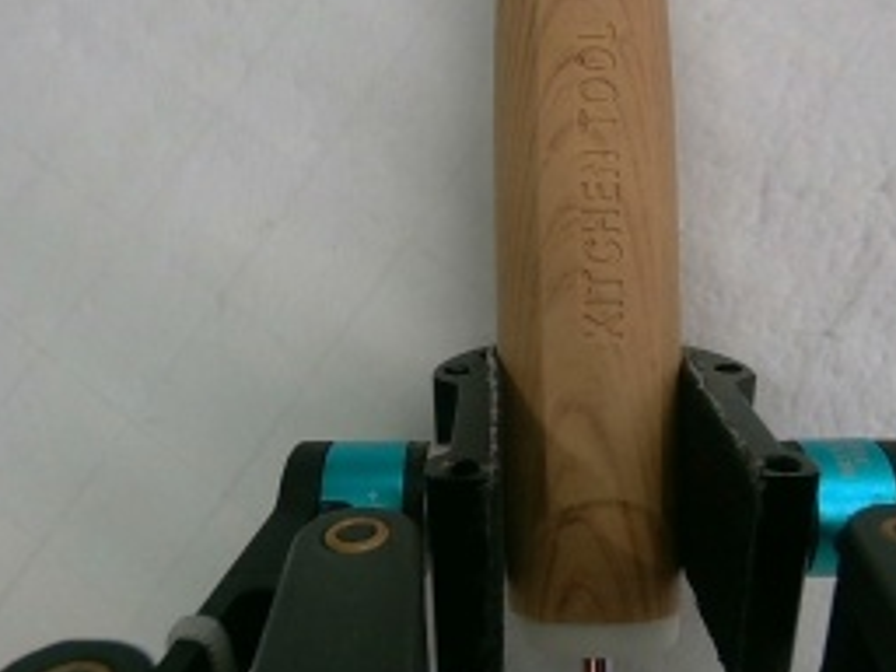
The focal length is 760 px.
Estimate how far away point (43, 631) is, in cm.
11.6
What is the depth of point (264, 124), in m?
0.123
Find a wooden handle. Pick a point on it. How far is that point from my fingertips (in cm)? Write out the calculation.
Where the fingertips would meet: pixel (566, 428), depth: about 11.2 cm
Wooden handle: pixel (586, 183), depth: about 8.9 cm
Forward = object depth - fingertip depth = 8.9 - 11.2 = -2.3 cm
Right of the fingertips: about 0.1 cm
Down from the fingertips: about -3.0 cm
Distance = sqrt(forward^2 + right^2 + down^2) = sqrt((-2.3)^2 + 0.1^2 + (-3.0)^2) = 3.8 cm
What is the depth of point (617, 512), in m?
0.085
